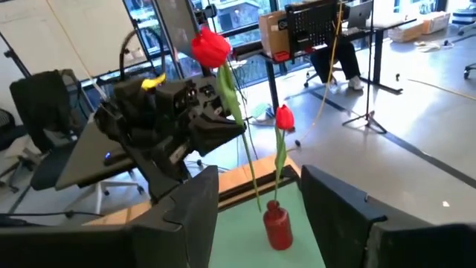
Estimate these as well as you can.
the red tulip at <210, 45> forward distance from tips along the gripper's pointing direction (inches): 8.0
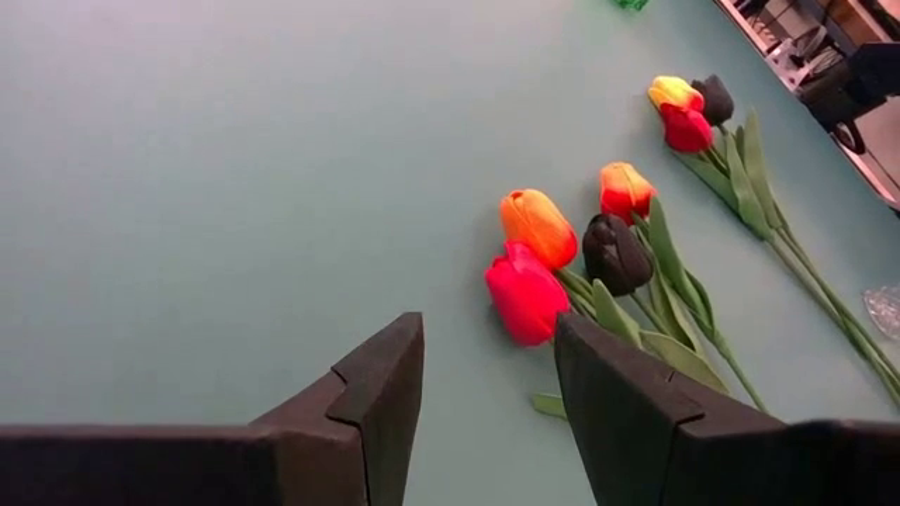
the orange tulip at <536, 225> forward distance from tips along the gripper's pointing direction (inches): 4.7
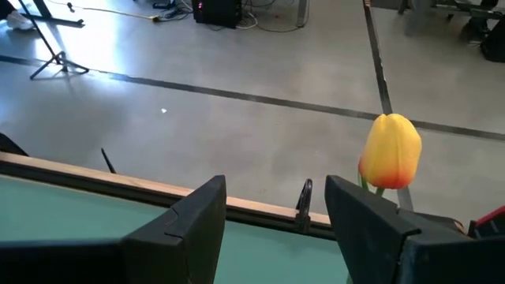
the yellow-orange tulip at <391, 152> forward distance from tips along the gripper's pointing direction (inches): 1.6
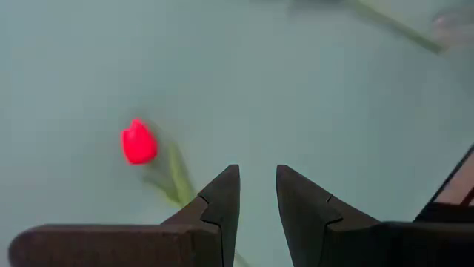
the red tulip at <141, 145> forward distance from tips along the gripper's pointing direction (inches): 5.4
